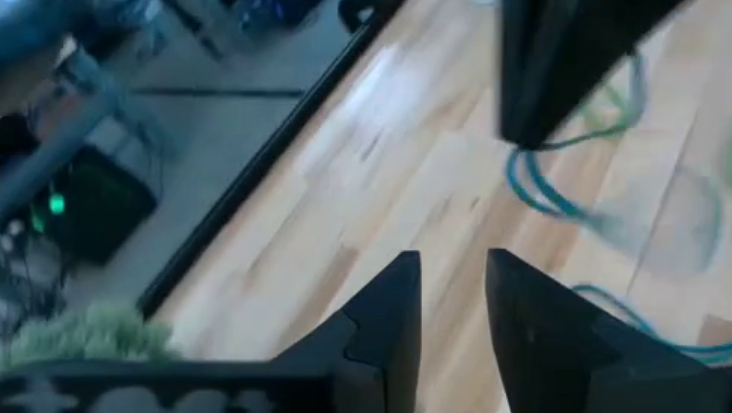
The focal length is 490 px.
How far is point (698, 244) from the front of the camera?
27.6 cm

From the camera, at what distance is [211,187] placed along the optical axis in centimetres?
263.8

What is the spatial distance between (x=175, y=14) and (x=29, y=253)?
1931 millimetres

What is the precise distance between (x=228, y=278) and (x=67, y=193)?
2473 millimetres

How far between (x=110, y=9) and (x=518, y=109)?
5898mm

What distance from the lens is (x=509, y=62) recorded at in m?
0.140

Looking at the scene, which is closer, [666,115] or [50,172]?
[666,115]

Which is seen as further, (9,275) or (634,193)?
(9,275)

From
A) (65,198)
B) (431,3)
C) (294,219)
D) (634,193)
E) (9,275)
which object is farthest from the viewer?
(9,275)

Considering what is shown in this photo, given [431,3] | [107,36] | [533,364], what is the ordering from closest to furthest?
[533,364], [431,3], [107,36]

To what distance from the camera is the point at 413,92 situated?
0.552 m

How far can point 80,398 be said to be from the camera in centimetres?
3.8

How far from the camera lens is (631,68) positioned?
39.1 centimetres

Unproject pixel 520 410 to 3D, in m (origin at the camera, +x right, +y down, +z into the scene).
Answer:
(0.026, 0.035, 0.082)

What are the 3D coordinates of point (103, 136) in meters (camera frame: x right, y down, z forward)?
(-1.644, -0.446, 3.214)

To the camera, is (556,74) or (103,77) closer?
(556,74)

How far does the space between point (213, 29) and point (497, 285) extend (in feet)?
13.322

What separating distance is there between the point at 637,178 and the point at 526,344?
0.995 feet

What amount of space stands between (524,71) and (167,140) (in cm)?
339.5

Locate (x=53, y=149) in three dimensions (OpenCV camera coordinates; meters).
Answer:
(-1.591, -0.294, 2.635)

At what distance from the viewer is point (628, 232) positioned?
30.7cm

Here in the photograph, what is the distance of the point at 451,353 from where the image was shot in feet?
1.085

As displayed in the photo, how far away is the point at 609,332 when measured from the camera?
6.6 cm
